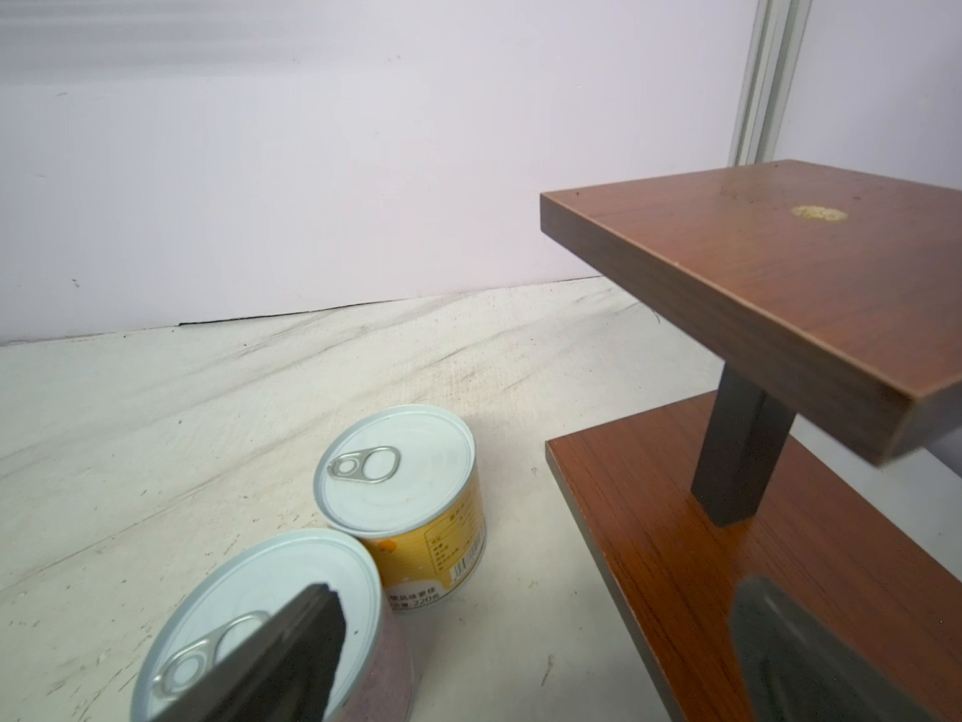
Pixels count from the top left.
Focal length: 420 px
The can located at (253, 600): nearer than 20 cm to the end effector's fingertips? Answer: Yes.
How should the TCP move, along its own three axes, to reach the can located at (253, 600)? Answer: 10.3 cm left / 5.2 cm down / 3.7 cm forward.
